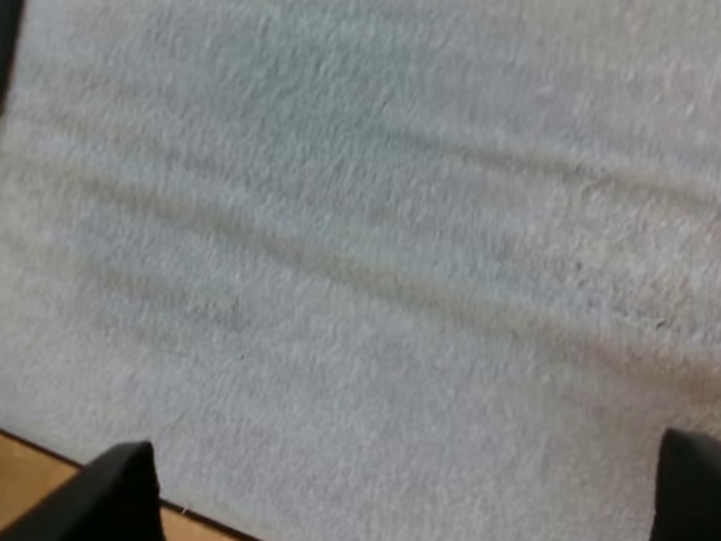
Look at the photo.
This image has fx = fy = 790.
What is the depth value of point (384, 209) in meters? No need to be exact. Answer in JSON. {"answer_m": 0.39}
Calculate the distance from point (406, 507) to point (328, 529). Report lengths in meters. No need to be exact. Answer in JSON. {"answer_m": 0.04}
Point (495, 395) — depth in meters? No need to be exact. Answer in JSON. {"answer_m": 0.35}
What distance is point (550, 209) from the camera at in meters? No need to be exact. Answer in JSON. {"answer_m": 0.35}
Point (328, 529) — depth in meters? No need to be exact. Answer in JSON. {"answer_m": 0.38}
